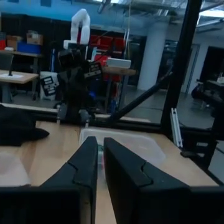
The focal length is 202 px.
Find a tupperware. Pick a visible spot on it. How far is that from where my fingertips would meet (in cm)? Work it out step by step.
Where the fingertips would meet: pixel (101, 148), depth ≈ 11.0 cm
Tupperware: pixel (131, 142), depth ≈ 50.2 cm
Forward = object depth - fingertip depth = 50.2 - 11.0 = 39.2 cm
Right of the fingertips ≈ 11.3 cm
Down from the fingertips ≈ 5.3 cm
Distance = √(forward² + right² + down²) = √(39.2² + 11.3² + 5.3²) = 41.1 cm
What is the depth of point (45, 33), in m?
4.76
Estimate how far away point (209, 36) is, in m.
4.99
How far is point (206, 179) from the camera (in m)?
0.51
